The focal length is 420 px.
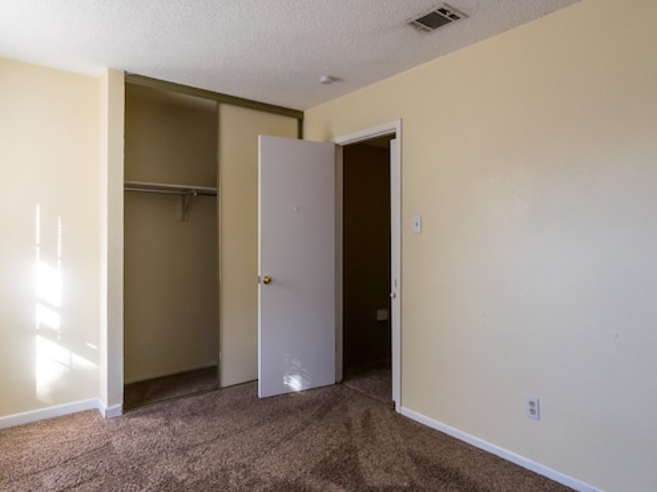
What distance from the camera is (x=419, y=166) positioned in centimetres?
297

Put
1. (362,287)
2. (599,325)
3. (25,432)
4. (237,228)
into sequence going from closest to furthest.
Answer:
(599,325) → (25,432) → (237,228) → (362,287)

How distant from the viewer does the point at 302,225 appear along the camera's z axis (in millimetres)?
3497

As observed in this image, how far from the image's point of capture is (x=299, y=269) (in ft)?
11.5

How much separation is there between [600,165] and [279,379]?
260cm

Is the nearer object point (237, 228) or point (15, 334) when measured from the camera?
point (15, 334)

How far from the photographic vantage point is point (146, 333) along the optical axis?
3.70 m

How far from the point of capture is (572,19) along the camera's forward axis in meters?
2.20

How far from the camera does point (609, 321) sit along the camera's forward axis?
2120 millimetres

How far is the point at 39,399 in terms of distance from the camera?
2.81 meters

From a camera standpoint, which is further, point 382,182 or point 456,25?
point 382,182

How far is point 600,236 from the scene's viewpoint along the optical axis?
7.01ft

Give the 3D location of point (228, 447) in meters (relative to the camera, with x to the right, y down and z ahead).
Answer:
(-0.61, 1.22, 2.53)

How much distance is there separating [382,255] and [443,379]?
2.12m

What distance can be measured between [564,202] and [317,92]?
2.08 metres

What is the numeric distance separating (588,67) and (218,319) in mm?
3018

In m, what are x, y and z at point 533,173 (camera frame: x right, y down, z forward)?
(1.13, -0.40, 2.38)

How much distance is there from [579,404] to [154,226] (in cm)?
336

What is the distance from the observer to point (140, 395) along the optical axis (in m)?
3.33

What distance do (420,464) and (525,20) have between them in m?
2.54

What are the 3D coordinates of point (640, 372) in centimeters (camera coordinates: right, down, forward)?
(142, 58, 203)

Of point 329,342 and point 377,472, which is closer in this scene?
point 377,472

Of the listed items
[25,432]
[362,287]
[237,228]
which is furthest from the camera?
[362,287]
